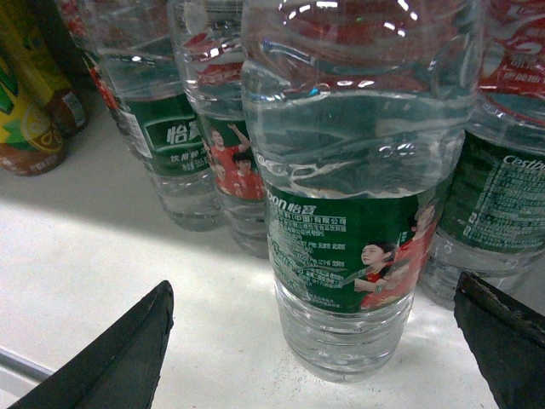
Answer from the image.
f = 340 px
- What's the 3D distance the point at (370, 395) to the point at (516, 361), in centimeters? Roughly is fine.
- 12 cm.
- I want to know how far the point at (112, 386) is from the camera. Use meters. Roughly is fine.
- 0.07 m.
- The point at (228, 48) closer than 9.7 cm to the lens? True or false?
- False.
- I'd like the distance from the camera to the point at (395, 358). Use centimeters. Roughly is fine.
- 19 cm.
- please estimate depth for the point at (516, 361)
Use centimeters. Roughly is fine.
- 8 cm.
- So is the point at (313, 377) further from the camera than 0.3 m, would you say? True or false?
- False.
